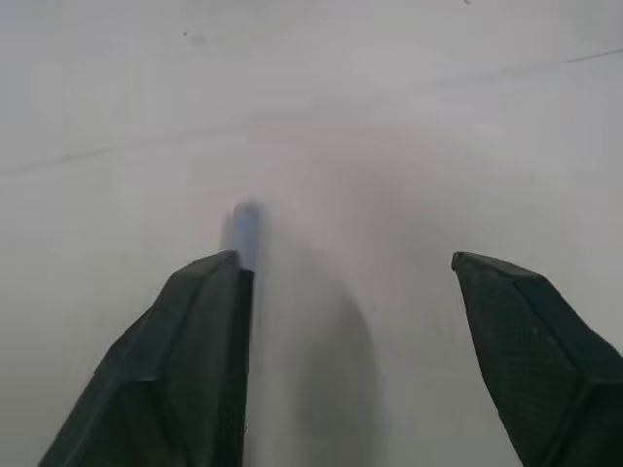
(1) Which object, point 173,310 or the marker at 244,227, has more distance to the camera?
Solution: The marker at 244,227.
(2) Seen from the camera, which is farther off, point 358,314 or point 531,341?
Solution: Point 358,314.
(3) Which one's nearer, point 332,413 or point 252,217?
Solution: Point 332,413.
